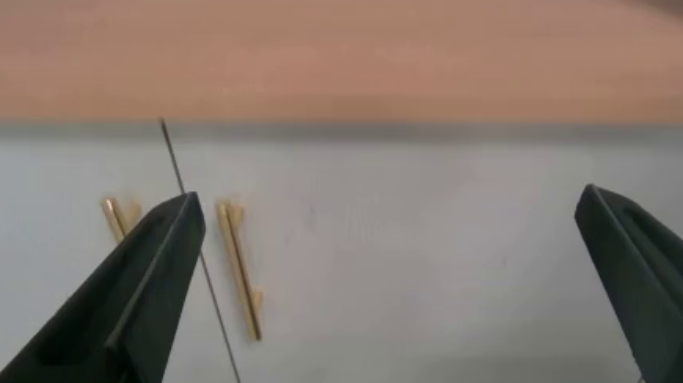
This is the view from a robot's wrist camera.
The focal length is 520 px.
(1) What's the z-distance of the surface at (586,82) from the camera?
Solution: The depth is 0.29 meters.
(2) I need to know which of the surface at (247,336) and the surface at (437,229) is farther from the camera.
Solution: I think the surface at (247,336).
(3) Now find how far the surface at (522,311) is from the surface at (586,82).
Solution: Around 0.21 meters.
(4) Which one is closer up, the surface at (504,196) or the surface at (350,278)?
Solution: The surface at (504,196) is closer to the camera.
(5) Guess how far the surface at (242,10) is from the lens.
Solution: 0.42 meters, roughly.
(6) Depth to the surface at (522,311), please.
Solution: Around 0.42 meters.
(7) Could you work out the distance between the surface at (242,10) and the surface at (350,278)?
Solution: roughly 0.23 meters
